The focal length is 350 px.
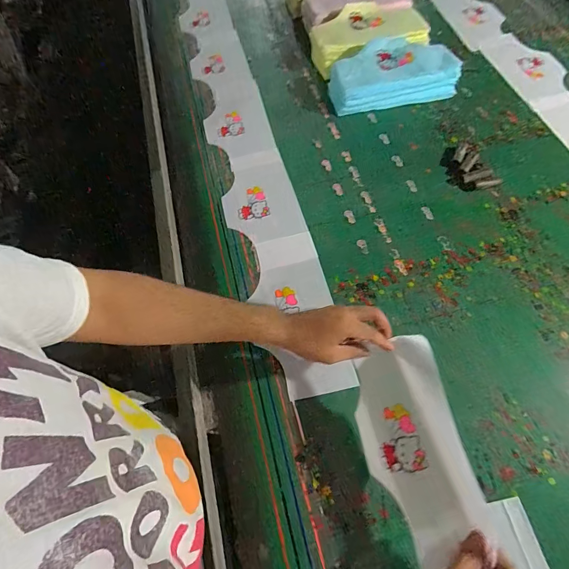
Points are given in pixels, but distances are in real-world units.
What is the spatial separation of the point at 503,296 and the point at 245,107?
0.82m

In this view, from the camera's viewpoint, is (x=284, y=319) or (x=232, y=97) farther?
(x=232, y=97)

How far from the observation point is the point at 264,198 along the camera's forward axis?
76.1 cm

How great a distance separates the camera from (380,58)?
861mm

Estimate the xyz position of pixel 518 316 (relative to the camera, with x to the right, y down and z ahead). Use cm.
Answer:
(40.6, 5.6, 61.2)

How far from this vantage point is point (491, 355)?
58.1 centimetres

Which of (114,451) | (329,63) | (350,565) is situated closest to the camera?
(114,451)

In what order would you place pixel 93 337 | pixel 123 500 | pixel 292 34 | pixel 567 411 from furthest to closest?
1. pixel 292 34
2. pixel 567 411
3. pixel 93 337
4. pixel 123 500

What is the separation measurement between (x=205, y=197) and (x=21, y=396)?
63.1cm

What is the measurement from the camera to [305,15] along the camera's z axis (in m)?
1.02

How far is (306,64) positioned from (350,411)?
0.92m

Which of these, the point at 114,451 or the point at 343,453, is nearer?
the point at 114,451

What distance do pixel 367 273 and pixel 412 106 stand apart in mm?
510

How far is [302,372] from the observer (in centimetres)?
58.4

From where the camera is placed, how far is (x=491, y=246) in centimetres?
67.7

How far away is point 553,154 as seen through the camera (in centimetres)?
80.1

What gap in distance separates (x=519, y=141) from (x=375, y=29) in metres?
0.48

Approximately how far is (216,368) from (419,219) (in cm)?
49.5

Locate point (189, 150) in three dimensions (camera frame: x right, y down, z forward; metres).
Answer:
(-0.234, -0.331, 0.873)

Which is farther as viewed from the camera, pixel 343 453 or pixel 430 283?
pixel 430 283

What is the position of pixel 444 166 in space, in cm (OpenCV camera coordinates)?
(35.3, -26.1, 77.8)

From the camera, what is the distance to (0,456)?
213 mm

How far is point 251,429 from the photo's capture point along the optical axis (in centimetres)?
55.5
